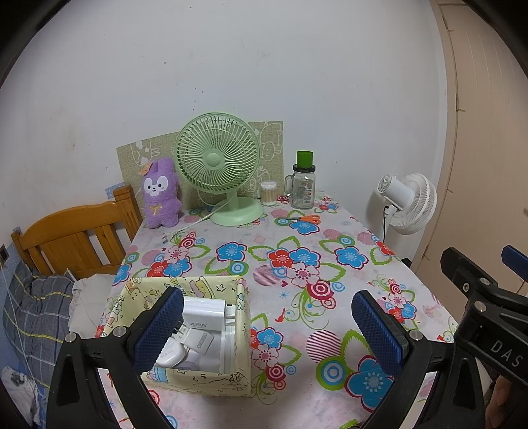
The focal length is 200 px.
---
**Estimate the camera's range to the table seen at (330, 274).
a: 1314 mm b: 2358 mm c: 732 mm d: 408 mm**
d

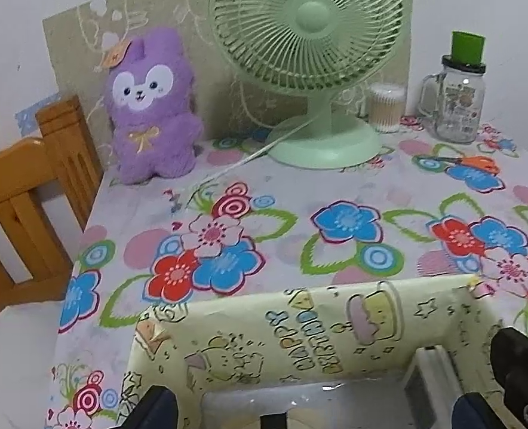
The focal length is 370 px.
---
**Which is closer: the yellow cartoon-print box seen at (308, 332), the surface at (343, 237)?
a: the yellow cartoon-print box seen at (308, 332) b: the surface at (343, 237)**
a

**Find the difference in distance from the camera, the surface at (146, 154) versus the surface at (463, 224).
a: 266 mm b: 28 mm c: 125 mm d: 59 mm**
c

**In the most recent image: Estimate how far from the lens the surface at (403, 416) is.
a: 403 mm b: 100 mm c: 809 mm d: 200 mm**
d

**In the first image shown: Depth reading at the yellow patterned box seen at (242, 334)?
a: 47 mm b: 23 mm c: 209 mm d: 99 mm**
c

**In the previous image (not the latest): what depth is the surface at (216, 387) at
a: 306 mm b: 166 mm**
b

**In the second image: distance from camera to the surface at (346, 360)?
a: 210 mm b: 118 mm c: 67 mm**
a

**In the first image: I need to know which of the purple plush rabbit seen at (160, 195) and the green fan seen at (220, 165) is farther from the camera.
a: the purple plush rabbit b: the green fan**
a

